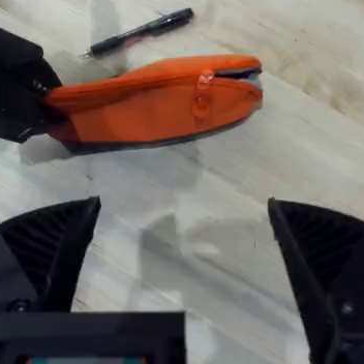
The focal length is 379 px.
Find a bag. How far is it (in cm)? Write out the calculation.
Position in the image: (154, 100)
Edge pixels: (64, 115), (260, 87)
Apparent size = √((260 − 64)² + (115 − 87)²) = 198 px
Physical size ≈ 19.4 cm
Depth = focal length × physical size ÷ apparent size = 379 × 19.4 ÷ 198 = 37.1 cm
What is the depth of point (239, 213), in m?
0.430
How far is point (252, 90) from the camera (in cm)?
37.2
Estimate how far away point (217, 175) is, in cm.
43.4
